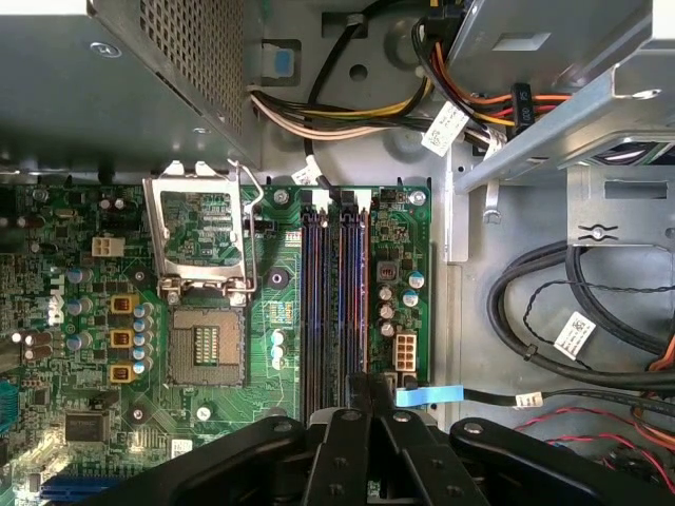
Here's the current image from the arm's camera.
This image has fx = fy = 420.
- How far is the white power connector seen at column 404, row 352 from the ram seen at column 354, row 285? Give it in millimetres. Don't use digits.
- forty-two millimetres
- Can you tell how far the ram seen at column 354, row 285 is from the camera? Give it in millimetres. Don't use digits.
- two hundred fifteen millimetres
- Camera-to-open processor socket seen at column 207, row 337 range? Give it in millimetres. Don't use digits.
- two hundred twenty-three millimetres
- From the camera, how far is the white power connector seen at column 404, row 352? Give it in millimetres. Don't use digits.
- two hundred nine millimetres
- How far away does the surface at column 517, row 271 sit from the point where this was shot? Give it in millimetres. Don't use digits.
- two hundred twenty-four millimetres
